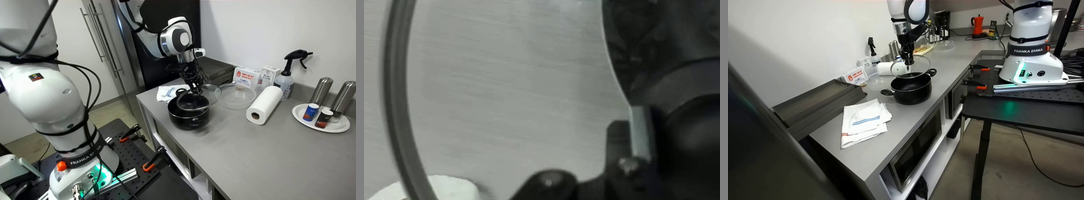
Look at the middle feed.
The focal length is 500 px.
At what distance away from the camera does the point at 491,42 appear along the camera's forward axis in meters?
0.409

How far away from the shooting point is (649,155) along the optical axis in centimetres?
13.1

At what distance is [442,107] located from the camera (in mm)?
455

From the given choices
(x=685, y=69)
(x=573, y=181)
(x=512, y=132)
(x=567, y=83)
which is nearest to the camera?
(x=573, y=181)

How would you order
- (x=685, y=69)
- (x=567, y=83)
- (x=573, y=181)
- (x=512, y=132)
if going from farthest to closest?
(x=512, y=132)
(x=567, y=83)
(x=685, y=69)
(x=573, y=181)

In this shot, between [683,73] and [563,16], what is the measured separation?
227 mm

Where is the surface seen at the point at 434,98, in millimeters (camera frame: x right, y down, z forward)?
(-90, -2, 453)

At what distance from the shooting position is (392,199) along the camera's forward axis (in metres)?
0.466

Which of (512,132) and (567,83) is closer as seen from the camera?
(567,83)

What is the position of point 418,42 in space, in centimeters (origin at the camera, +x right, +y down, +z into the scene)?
(-9.9, -4.8, 43.2)

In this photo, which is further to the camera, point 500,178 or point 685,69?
point 500,178

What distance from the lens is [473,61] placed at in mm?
423

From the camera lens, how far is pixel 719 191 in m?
0.150

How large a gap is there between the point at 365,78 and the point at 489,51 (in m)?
0.123

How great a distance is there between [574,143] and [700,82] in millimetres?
276

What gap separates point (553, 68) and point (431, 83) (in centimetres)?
11.1

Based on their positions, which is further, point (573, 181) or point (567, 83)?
point (567, 83)

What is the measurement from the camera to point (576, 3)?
37.0 centimetres

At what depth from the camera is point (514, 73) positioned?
0.415 metres

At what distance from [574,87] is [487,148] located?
106 mm

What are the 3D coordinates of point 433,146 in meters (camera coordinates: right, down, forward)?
(-0.096, 0.041, 0.479)

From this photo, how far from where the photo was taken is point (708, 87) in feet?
0.496

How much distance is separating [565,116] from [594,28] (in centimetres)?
8.2
